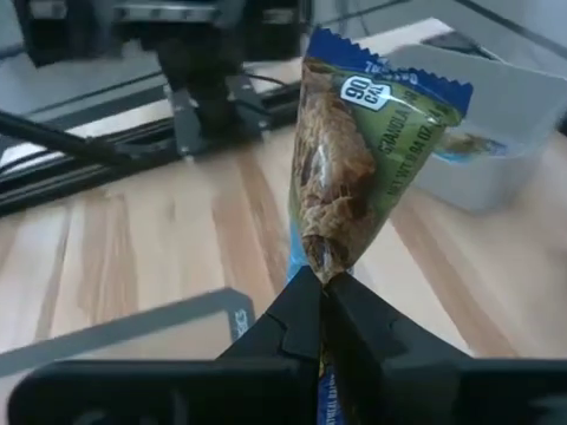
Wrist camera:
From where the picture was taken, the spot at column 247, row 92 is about 21.2 inches away.
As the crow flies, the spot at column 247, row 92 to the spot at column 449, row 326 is 15.5 inches.
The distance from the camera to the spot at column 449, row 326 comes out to 12.2 inches.
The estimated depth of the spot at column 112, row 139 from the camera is 23.2 inches.
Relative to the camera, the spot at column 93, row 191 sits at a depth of 20.4 inches.
